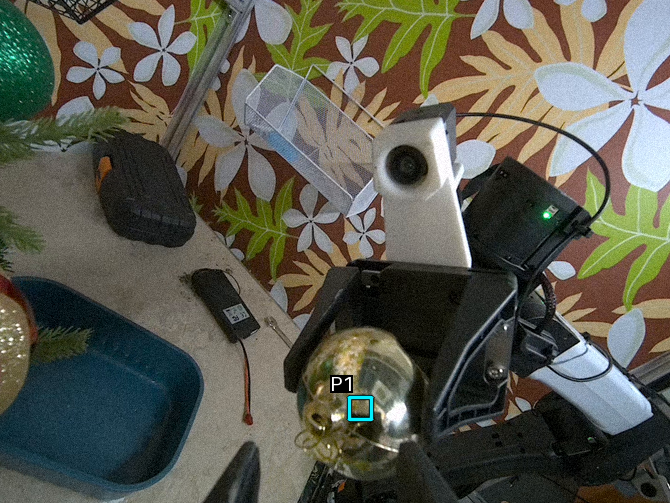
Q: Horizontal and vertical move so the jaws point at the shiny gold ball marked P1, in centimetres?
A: right by 1.1 centimetres, up by 0.1 centimetres
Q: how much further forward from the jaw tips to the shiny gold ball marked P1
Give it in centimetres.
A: 1.8 centimetres
